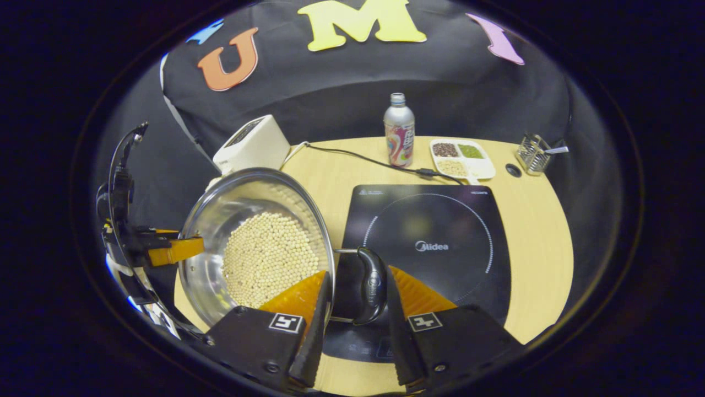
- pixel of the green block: no green block in view
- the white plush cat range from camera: not visible
